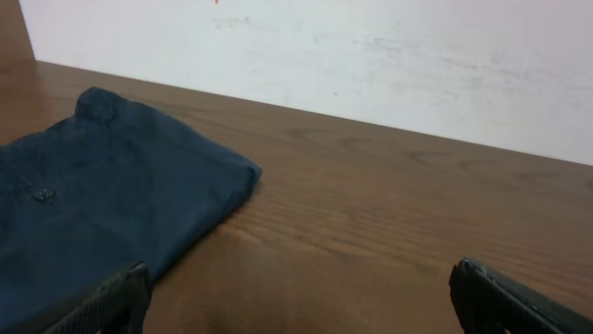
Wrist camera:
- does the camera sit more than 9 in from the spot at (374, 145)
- yes
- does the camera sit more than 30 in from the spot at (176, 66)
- no
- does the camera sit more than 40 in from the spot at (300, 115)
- no
